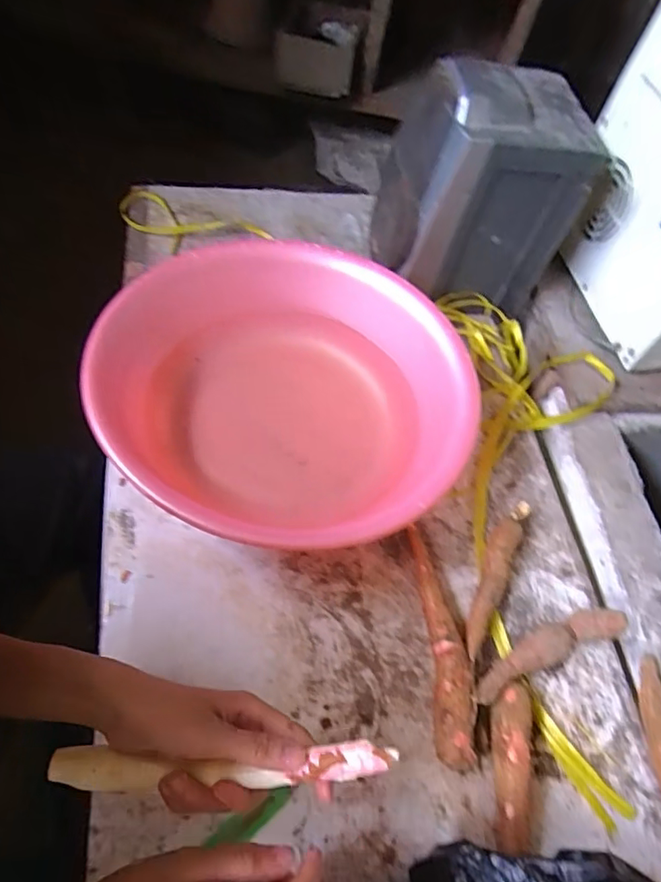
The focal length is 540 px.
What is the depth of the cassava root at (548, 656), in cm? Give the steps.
Edge pixels: (475, 696), (625, 615)
Physical span: about 17.8 cm
Span in pixels = sqrt((625 - 475)^2 + (696 - 615)^2) = 170 px
Distance = focal length * physical span / span in pixels = 540 * 17.8 / 170 = 56.5 cm
